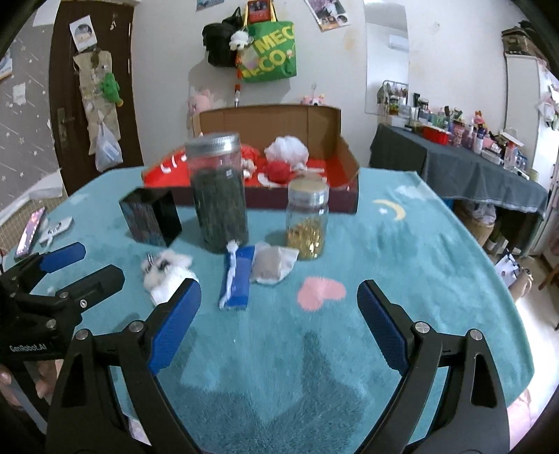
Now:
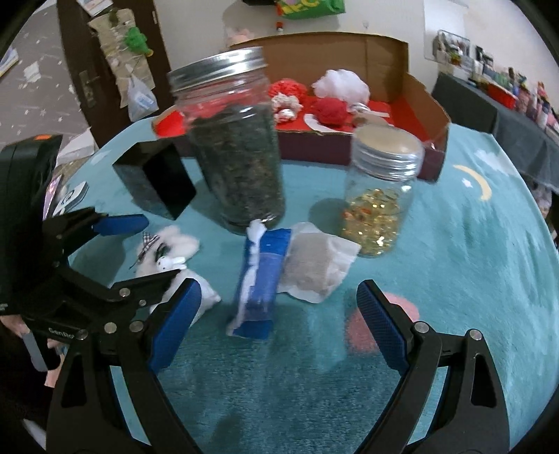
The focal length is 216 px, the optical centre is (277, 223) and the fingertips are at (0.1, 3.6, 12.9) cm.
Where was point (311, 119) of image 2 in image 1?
[263, 177]
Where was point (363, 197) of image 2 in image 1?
[299, 224]
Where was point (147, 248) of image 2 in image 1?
[152, 263]
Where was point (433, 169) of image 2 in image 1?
[352, 205]
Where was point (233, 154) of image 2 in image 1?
[220, 198]
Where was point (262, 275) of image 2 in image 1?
[239, 270]
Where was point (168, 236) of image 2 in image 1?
[167, 255]
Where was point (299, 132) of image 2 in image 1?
[256, 187]
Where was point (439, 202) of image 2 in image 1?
[357, 225]
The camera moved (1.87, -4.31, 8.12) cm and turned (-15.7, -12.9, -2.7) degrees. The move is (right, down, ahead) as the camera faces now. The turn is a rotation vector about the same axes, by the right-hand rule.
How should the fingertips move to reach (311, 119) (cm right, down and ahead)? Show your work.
In image 1: (263, 177)
Lens distortion: too large to triangulate
Depth ≈ 29.1 cm
Right of the camera ≈ 5.0 cm
Down from the camera ≈ -15.4 cm
From the fingertips = (right, down, depth) − fingertips = (5.0, -15.4, 29.1) − (0.1, 3.6, 12.9) = (4.9, -19.0, 16.2) cm
Between the fingers? no
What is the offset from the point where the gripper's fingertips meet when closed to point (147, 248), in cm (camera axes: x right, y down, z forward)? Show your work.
In image 1: (152, 263)
Lens distortion: large, but it mostly cancels out here
With the camera's turn undone = (152, 263) rotated by (15.7, 12.9, 2.7) degrees = (211, 198)
Disparity in x = 211 − 147 = 64 px
Pixels from centre = 211 − 277 = -66 px
Depth = (focal length × move right − pixels from centre × move ahead) ÷ disparity = (216 × 1.87 − (-66) × 8.12) ÷ 64 = (403.92 − (-535.92)) ÷ 64 = 939.84 ÷ 64 = 14.7 cm
Right of the camera ≈ -10.2 cm
Down from the camera ≈ 2.0 cm
From the fingertips = (right, down, depth) − fingertips = (-10.2, 2.0, 14.7) − (0.1, 3.6, 12.9) = (-10.3, -1.6, 1.8) cm
Between the fingers? no
